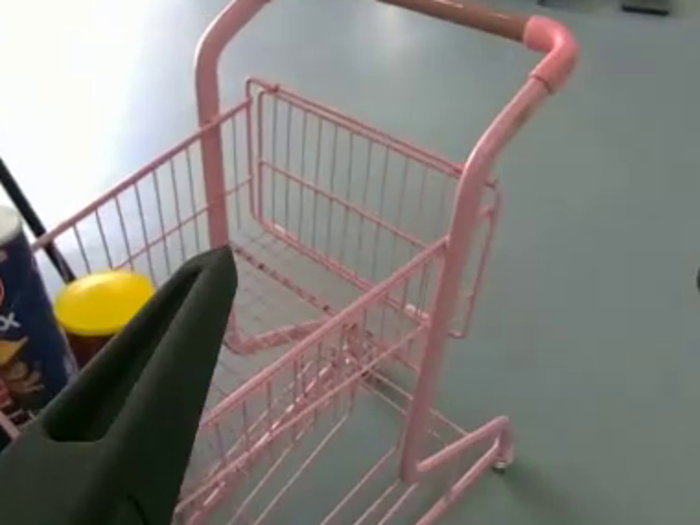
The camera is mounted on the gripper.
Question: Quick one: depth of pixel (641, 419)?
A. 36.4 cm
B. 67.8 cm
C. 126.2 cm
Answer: C

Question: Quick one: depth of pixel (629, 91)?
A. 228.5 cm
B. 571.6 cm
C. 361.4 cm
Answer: A

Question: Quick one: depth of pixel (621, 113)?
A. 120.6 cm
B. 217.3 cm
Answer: B

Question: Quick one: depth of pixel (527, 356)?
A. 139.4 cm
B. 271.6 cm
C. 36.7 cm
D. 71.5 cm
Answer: A

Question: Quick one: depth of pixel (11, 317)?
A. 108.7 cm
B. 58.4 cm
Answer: B

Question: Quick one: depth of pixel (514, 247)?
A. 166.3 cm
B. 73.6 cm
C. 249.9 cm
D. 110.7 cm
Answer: A

